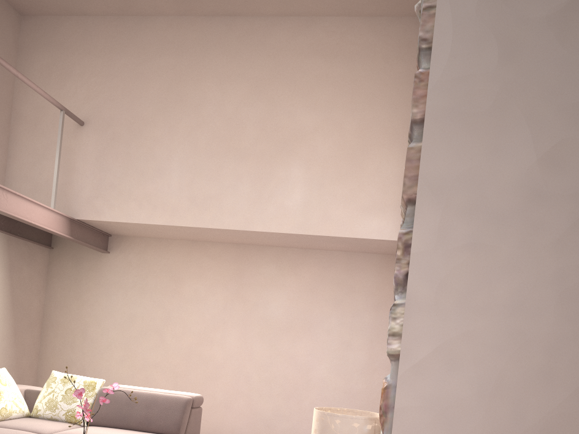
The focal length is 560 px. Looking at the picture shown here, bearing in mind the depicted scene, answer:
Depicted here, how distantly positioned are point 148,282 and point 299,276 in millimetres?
1681

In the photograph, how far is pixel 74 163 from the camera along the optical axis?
5.92 metres

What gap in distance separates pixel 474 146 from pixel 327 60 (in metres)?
5.30

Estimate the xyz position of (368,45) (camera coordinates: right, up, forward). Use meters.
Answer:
(0.73, 1.51, 5.62)

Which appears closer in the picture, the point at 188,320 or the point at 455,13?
the point at 455,13

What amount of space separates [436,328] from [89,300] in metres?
6.31

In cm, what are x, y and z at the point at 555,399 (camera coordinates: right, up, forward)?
(24, -16, 46)

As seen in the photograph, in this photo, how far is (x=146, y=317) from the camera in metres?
6.10

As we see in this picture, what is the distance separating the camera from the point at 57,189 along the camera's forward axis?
5889mm

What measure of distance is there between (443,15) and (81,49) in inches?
244

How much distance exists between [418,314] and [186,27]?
5.92m

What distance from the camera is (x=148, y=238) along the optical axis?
6326mm

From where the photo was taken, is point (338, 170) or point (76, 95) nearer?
point (338, 170)

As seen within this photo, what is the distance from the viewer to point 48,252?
6.50m

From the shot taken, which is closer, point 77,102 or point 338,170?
point 338,170

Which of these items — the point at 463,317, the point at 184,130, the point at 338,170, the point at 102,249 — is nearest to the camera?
the point at 463,317

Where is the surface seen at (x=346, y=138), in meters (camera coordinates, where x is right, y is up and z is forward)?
(0.52, 0.69, 5.44)

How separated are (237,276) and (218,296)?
300 millimetres

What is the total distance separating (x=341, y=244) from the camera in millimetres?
5552

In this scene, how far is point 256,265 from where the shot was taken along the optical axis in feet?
19.7

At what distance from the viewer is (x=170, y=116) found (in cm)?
584

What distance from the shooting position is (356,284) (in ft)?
18.9

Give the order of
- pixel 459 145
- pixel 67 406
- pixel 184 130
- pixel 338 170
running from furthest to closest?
pixel 184 130
pixel 338 170
pixel 67 406
pixel 459 145
